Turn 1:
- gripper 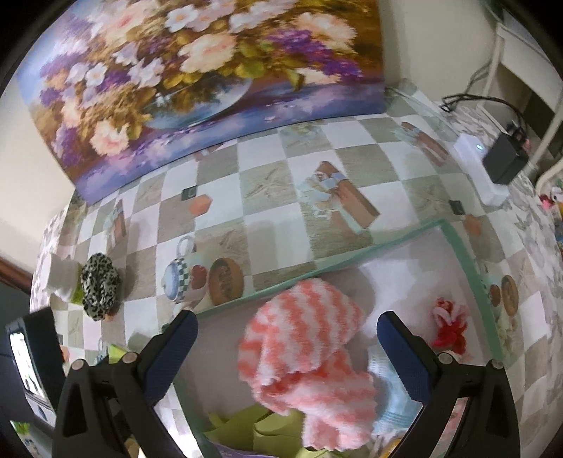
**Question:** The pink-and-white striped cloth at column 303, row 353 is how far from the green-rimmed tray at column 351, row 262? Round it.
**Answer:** 9 centimeters

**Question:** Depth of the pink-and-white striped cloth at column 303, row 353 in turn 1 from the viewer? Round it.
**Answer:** 12 centimeters

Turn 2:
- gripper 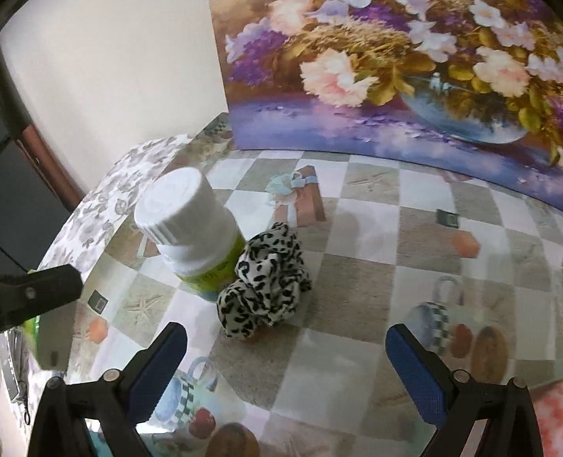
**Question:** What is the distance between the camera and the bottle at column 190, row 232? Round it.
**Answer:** 13 centimeters

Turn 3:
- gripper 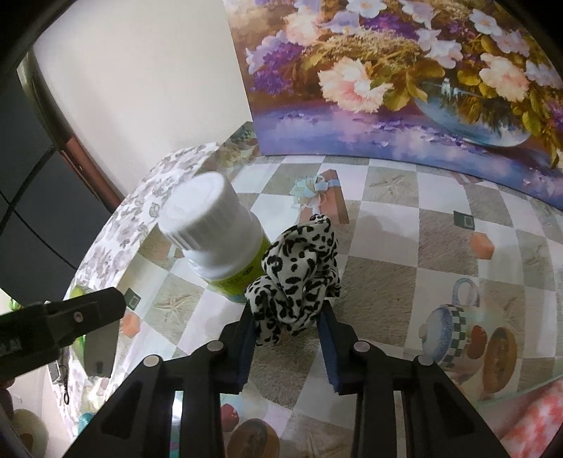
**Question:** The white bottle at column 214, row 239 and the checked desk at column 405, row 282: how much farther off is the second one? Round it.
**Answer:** 4 centimeters

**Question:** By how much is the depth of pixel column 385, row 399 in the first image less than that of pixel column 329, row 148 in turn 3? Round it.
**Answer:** 14 centimeters

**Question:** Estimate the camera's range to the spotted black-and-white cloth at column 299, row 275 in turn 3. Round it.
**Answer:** 10 centimeters

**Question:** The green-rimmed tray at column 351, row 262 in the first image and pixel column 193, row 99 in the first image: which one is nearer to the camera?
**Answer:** The green-rimmed tray at column 351, row 262 in the first image

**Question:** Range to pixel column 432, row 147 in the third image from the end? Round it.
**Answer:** 23 centimeters

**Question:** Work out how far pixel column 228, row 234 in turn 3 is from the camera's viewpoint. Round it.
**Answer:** 12 centimeters

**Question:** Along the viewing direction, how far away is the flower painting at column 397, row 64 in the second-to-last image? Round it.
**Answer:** 19 centimeters

